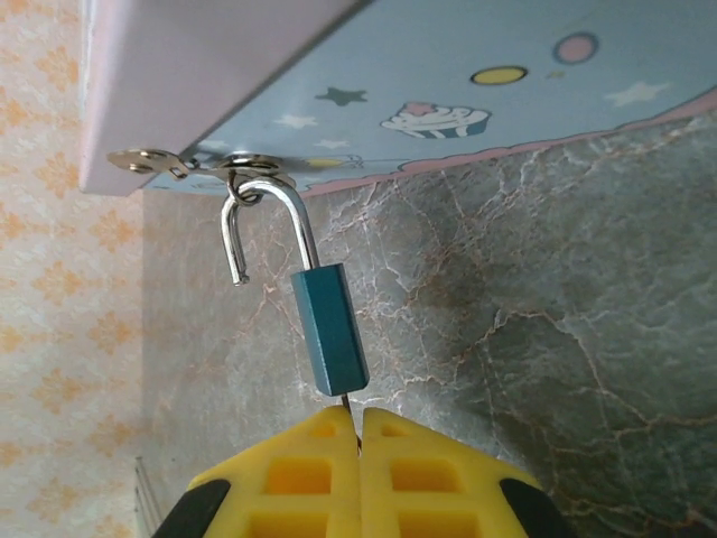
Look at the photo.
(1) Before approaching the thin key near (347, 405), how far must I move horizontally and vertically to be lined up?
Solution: Left: 0.004 m, then up: 0.006 m.
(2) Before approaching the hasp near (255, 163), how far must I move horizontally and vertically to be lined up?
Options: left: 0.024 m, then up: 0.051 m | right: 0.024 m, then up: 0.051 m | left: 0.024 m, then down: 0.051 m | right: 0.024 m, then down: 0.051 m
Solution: left: 0.024 m, then up: 0.051 m
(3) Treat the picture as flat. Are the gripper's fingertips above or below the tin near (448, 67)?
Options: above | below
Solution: below
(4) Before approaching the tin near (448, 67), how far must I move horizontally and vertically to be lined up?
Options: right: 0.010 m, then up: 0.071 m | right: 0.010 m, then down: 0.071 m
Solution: right: 0.010 m, then up: 0.071 m
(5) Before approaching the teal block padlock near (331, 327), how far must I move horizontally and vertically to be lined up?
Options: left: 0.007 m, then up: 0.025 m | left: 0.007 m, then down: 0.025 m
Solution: left: 0.007 m, then up: 0.025 m
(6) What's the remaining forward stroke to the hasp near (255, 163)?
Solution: 0.027 m.
